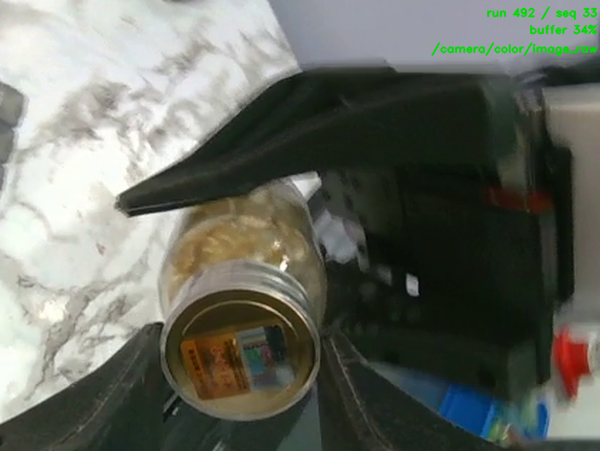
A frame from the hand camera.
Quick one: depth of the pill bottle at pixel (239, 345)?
Approximately 13.6 cm.

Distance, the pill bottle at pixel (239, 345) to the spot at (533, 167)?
Approximately 9.0 cm.

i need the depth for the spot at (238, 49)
Approximately 64.4 cm.

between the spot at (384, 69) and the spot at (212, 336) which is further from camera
The spot at (384, 69).

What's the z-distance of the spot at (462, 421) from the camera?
Approximately 79.7 cm.

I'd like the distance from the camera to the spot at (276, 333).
Approximately 13.5 cm.

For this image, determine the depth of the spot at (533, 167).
Approximately 15.1 cm.

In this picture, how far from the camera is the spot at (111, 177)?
Approximately 45.8 cm.

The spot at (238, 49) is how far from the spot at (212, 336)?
Approximately 56.0 cm.

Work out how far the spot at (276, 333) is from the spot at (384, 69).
Approximately 8.6 cm.

